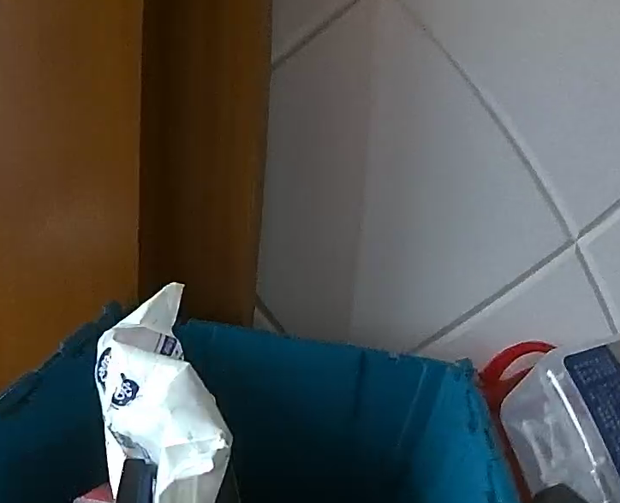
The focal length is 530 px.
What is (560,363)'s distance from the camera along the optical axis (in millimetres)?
137

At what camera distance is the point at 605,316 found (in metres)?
0.67

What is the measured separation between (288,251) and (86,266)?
263 millimetres

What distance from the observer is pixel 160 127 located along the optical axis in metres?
0.56

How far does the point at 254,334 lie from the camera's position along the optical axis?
0.55 m

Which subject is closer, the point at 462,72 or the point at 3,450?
the point at 3,450

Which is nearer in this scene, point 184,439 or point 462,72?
point 184,439

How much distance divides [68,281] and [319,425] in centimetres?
33.5

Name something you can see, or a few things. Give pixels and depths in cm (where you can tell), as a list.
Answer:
- blue bin (345, 432): 55.9 cm
- crumpled white tissue pack (164, 413)

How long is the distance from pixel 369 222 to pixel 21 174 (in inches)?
16.99

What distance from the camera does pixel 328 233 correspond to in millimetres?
686

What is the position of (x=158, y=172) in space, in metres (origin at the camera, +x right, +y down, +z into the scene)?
(-0.167, -0.092, 0.574)

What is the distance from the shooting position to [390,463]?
56.0 centimetres

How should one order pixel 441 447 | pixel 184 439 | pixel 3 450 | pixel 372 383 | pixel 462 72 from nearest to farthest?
pixel 184 439 → pixel 3 450 → pixel 441 447 → pixel 372 383 → pixel 462 72

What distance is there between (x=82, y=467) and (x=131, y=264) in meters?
0.23

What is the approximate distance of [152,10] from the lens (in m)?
0.51

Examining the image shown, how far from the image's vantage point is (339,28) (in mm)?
630

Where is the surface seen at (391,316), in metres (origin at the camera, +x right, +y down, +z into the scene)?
(0.112, 0.083, 0.702)
